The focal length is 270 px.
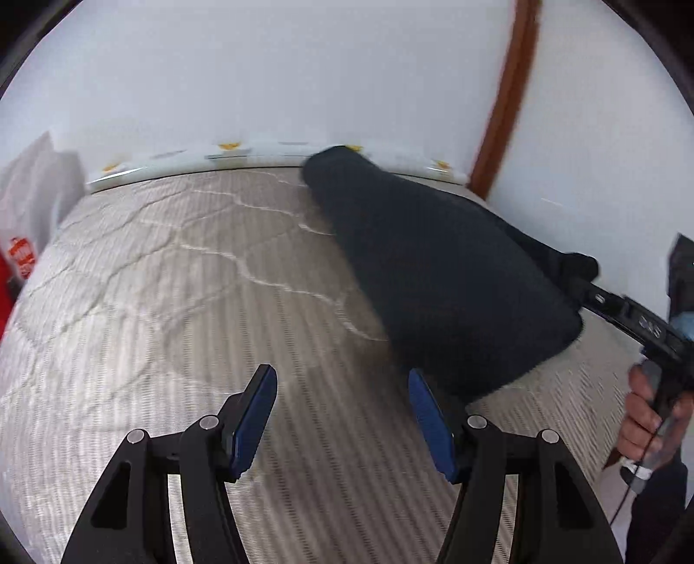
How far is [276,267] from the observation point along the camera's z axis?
24.7cm

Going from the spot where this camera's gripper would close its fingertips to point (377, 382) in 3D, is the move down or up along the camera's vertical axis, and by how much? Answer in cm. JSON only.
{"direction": "down", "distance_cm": 2.3}

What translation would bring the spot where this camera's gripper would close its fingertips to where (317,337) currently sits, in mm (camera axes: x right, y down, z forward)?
(-19, -7, 70)

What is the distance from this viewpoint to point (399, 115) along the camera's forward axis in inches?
18.88

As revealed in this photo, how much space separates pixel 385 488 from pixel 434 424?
0.279ft

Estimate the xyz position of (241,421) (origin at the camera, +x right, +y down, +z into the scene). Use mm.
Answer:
(-32, 39, 75)

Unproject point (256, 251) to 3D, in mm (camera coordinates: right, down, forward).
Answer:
(-88, -50, 258)

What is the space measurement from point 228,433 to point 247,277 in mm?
180

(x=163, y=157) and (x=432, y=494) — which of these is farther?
(x=163, y=157)

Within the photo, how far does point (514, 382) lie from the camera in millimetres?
201

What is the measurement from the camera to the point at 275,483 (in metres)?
0.121

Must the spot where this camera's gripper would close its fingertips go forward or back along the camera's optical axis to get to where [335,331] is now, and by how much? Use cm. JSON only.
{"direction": "forward", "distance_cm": 7.7}

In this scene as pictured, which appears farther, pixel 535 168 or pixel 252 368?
pixel 535 168

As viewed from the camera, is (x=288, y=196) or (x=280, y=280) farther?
(x=288, y=196)

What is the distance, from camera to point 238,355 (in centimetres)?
17.5

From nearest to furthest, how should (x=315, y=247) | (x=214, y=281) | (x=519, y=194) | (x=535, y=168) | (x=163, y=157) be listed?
(x=214, y=281), (x=315, y=247), (x=163, y=157), (x=535, y=168), (x=519, y=194)

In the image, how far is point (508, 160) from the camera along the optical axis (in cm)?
56.8

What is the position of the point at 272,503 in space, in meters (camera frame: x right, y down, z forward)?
(-0.039, 0.111, 0.111)

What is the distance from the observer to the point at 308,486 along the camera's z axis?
12.3cm

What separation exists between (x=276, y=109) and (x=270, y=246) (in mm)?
329

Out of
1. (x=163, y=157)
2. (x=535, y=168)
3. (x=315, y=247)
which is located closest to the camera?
(x=315, y=247)

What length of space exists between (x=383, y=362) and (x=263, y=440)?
10.4cm

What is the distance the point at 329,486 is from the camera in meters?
0.125

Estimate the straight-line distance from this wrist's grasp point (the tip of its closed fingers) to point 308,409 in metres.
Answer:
0.050

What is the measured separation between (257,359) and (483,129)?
31.18 inches

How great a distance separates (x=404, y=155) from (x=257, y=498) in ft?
2.114

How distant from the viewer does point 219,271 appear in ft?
0.746
